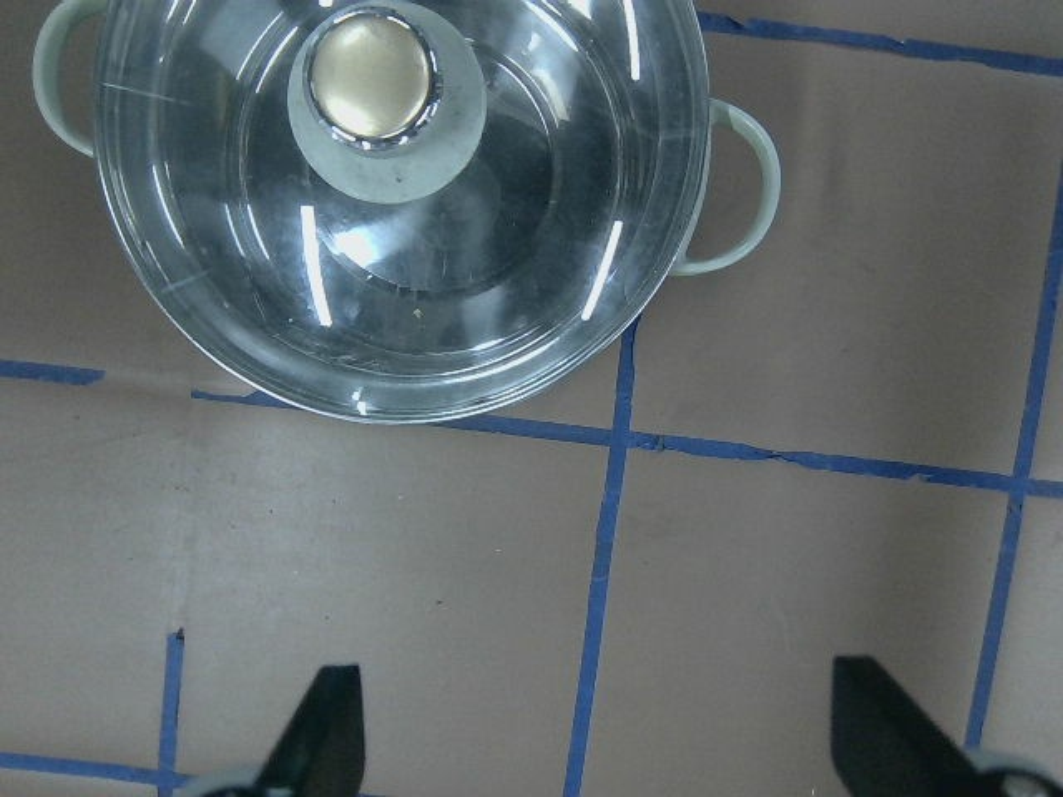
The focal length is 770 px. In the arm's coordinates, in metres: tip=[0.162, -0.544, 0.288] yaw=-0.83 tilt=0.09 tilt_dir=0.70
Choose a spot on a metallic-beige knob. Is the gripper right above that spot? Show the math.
Metallic-beige knob: at (371, 73)
Spot straight below the gripper: (556, 489)
Gap right in the image ≈ -0.059 m
Gap up in the image ≈ 0.157 m
Image right, in the arm's axes = (cos(yaw), sin(yaw)) = (cos(-0.83), sin(-0.83)) = (0.675, -0.738)
Image up, in the arm's axes = (-sin(yaw), cos(yaw)) = (0.738, 0.675)
Move = gap right × image right + gap up × image up = -0.059 × (0.675, -0.738) + 0.157 × (0.738, 0.675) = (0.076, 0.150) m
Goal = tip + move = (0.162, -0.544) + (0.076, 0.150) = (0.238, -0.394) m
Distance to move = √(0.076² + 0.150²) = 0.168 m
Lined up (within 0.02 m)? 0.168 ≥ 0.02, so no
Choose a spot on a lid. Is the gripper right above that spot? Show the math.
Lid: at (308, 239)
Spot straight below the gripper: (556, 489)
Gap right in the image ≈ -0.125 m
Gap up in the image ≈ 0.136 m
Image right, in the arm's axes = (cos(yaw), sin(yaw)) = (cos(-0.83), sin(-0.83)) = (0.675, -0.738)
Image up, in the arm's axes = (-sin(yaw), cos(yaw)) = (0.738, 0.675)
Move = gap right × image right + gap up × image up = -0.125 × (0.675, -0.738) + 0.136 × (0.738, 0.675) = (0.016, 0.184) m
Goal = tip + move = (0.162, -0.544) + (0.016, 0.184) = (0.178, -0.360) m
Distance to move = √(0.016² + 0.184²) = 0.185 m
Lined up (within 0.02 m)? 0.185 ≥ 0.02, so no
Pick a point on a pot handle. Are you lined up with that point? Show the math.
Pot handle: at (728, 117)
Spot straight below the gripper: (556, 489)
Gap right in the image ≈ 0.069 m
Gap up in the image ≈ 0.167 m
Image right, in the arm's axes = (cos(yaw), sin(yaw)) = (cos(-0.83), sin(-0.83)) = (0.675, -0.738)
Image up, in the arm's axes = (-sin(yaw), cos(yaw)) = (0.738, 0.675)
Move = gap right × image right + gap up × image up = 0.069 × (0.675, -0.738) + 0.167 × (0.738, 0.675) = (0.170, 0.062) m
Goal = tip + move = (0.162, -0.544) + (0.170, 0.062) = (0.332, -0.482) m
Distance to move = √(0.170² + 0.062²) = 0.181 m
Lined up (within 0.02 m)? 0.181 ≥ 0.02, so no
